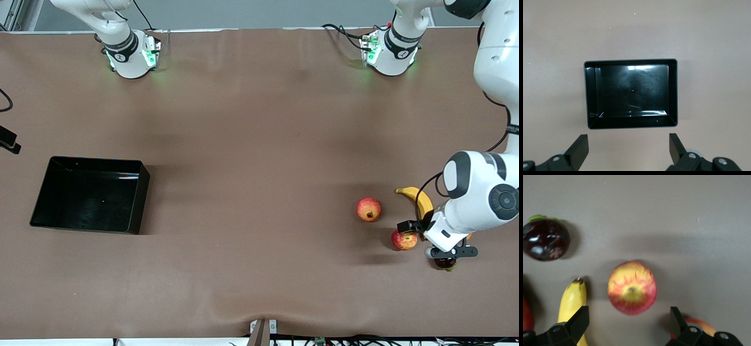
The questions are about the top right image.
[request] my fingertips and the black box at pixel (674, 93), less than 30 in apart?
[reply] Yes
